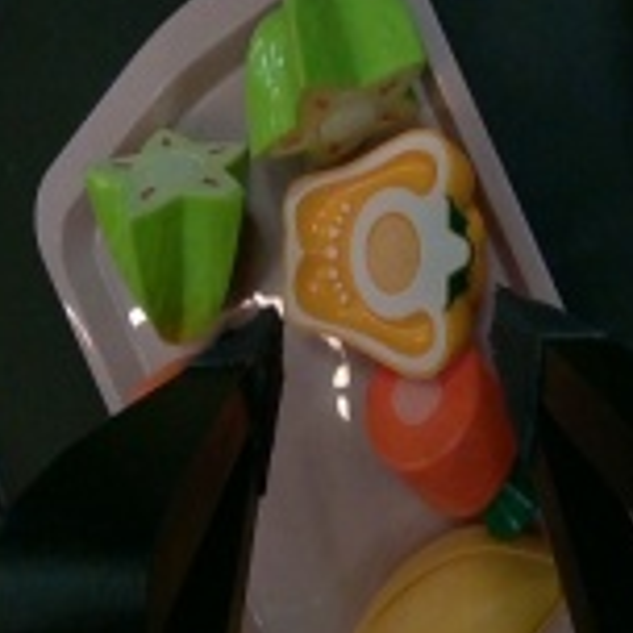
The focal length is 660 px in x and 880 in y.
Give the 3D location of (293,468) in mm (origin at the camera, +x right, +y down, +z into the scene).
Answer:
(-8, 39, 231)

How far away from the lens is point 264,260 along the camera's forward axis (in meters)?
0.218

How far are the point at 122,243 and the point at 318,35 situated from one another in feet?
0.243

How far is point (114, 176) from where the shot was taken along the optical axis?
0.194m

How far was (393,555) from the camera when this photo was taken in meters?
0.223

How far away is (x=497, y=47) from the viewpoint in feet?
0.594

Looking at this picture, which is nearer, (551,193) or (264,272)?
(551,193)

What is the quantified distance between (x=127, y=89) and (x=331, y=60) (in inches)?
3.30

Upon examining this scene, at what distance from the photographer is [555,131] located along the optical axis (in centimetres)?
18.0

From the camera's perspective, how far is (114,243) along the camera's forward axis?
7.71 inches

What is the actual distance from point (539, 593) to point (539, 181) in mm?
88

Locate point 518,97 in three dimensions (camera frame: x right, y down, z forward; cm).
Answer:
(5.8, -4.7, 18.2)

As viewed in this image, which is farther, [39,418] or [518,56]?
[39,418]

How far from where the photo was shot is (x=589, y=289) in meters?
0.184

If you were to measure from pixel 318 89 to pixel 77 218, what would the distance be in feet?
0.374

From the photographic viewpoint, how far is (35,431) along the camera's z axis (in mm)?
273

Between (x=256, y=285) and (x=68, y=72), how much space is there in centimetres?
9.2

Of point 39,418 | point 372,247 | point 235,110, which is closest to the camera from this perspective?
point 372,247

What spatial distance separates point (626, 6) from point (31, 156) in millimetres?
208

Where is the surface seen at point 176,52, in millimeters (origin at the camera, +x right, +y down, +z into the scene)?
(-44, -62, 204)

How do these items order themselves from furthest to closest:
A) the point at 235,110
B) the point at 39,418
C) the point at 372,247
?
the point at 39,418, the point at 235,110, the point at 372,247

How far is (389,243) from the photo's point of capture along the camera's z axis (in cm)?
16.3

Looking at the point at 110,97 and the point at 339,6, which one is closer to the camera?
the point at 339,6
